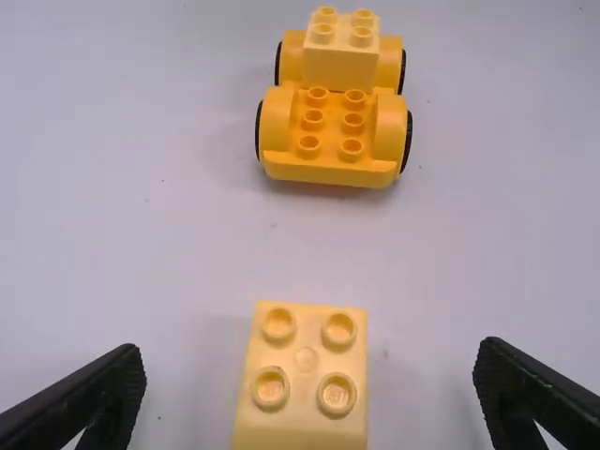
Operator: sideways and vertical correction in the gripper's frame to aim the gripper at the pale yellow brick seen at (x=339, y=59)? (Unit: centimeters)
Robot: right by 1.3 and up by 6.9
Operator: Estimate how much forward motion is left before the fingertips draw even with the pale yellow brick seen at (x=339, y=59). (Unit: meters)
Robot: 0.097
